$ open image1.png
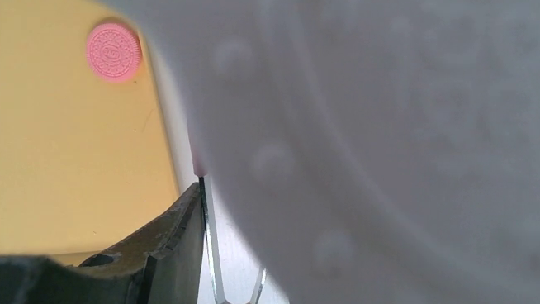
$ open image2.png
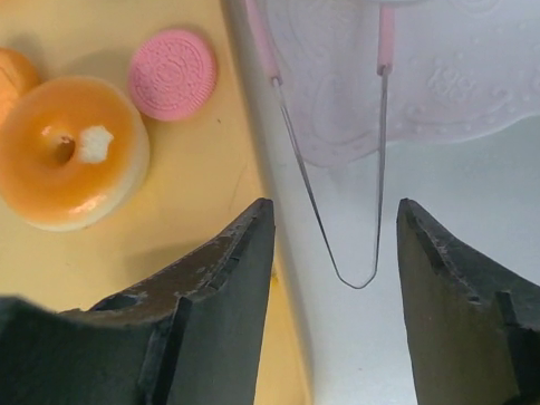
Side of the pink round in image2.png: left.
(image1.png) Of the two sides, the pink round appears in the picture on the left.
